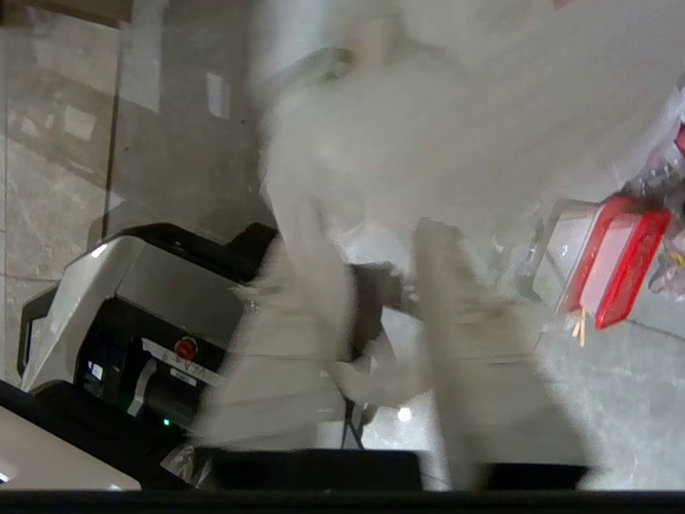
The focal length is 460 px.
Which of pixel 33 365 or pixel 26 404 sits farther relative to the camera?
pixel 33 365

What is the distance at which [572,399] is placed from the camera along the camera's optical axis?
749mm

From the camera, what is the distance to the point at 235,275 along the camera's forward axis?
0.565 meters

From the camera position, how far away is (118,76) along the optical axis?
802 mm

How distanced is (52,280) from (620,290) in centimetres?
104.0

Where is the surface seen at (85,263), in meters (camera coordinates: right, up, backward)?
(-0.353, -0.009, -0.622)

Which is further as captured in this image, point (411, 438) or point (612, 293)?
point (411, 438)

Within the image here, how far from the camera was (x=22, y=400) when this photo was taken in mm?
404

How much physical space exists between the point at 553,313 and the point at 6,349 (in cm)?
115.9

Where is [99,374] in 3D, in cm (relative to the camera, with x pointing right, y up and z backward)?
(-37.7, -18.2, -70.0)

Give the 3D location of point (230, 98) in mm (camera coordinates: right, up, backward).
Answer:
(-188, 263, -763)

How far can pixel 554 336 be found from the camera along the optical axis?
2.407 feet

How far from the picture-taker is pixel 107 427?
0.431m

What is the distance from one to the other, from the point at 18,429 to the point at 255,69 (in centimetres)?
59.5

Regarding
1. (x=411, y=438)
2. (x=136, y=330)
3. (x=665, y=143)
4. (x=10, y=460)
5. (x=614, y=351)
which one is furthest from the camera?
(x=411, y=438)

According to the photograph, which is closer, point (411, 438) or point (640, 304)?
point (640, 304)

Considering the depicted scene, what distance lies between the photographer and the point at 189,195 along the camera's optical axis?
828 mm

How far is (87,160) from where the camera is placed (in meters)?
0.860

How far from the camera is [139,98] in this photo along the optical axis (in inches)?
31.61

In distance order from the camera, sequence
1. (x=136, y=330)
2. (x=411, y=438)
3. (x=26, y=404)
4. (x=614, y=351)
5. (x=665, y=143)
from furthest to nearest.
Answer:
(x=411, y=438) → (x=614, y=351) → (x=136, y=330) → (x=665, y=143) → (x=26, y=404)

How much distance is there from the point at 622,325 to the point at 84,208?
968 millimetres

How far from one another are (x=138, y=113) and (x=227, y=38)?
0.702ft

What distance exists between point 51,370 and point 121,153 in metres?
0.397
